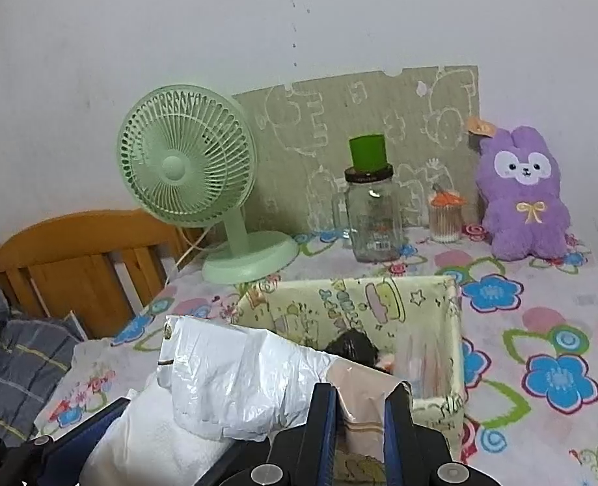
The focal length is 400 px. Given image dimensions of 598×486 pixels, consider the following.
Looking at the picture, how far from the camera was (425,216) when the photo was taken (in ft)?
2.296

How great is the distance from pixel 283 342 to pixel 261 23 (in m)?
0.661

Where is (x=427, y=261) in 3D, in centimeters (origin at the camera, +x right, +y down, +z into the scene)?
(19.0, 2.6, 57.4)

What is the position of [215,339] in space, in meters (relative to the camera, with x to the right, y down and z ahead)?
(-0.028, 0.031, 0.128)

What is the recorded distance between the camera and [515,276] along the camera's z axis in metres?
0.485

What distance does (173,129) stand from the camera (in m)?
0.508

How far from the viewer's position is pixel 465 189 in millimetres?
658

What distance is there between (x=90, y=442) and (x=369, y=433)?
10.8 cm

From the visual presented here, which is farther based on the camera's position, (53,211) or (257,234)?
(53,211)

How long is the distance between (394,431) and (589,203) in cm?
71.7

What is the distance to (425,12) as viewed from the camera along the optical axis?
556 mm

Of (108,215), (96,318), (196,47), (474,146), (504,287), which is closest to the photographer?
(504,287)

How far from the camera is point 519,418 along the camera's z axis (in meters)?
0.282

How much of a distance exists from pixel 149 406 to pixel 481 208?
0.666 metres

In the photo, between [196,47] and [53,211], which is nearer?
[196,47]

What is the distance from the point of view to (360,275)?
57.7 centimetres

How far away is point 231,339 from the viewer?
0.129m
